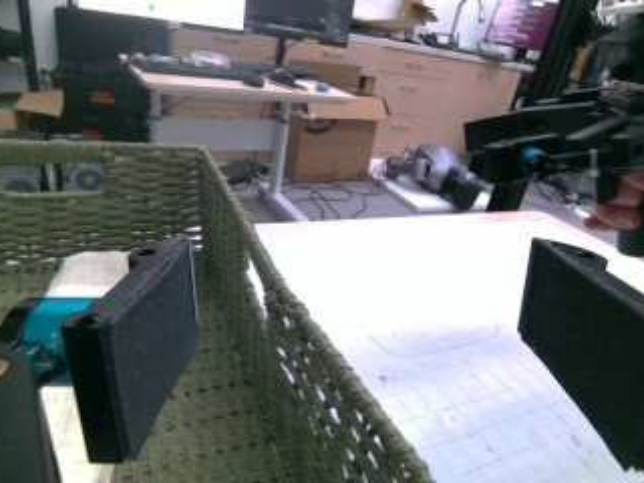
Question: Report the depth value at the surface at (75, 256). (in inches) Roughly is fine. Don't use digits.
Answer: Fourteen inches.

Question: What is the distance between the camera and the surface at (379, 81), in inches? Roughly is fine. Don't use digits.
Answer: One hundred twelve inches.

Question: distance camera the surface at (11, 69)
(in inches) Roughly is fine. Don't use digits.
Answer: Ninety-eight inches.

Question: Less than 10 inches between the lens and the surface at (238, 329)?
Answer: No.

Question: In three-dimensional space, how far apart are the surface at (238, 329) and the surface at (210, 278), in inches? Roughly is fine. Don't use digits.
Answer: Four inches.

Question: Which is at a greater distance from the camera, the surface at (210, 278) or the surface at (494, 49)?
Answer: The surface at (494, 49).

